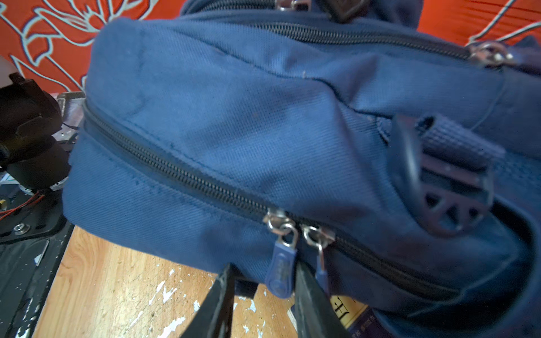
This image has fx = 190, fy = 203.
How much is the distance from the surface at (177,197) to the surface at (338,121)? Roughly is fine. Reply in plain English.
74 millimeters
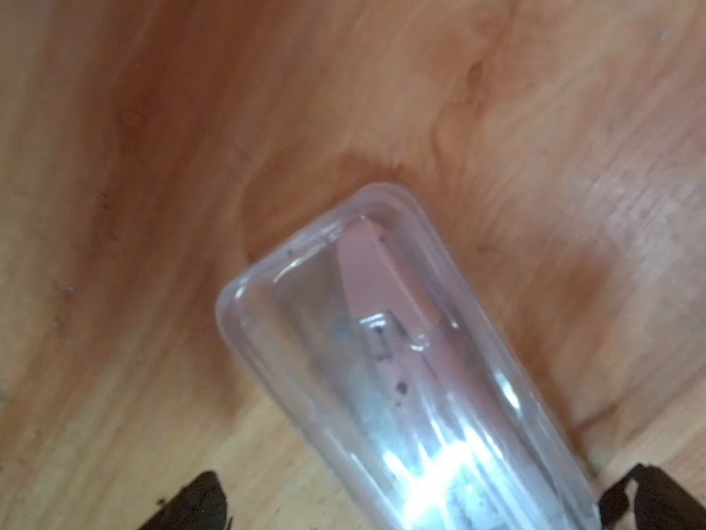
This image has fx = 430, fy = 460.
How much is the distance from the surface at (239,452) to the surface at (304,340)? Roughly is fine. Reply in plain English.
39 millimeters
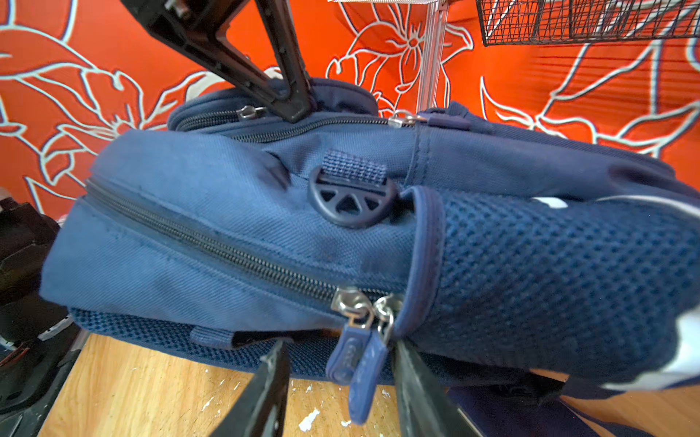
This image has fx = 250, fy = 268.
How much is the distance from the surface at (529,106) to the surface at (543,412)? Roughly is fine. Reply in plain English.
479 millimeters
